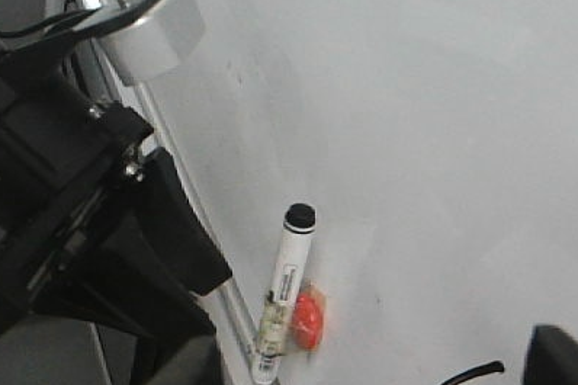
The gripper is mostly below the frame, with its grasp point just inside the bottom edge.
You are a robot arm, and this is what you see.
I need to line up with the white marker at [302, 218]. How far sideways?
Left: 1.3 inches

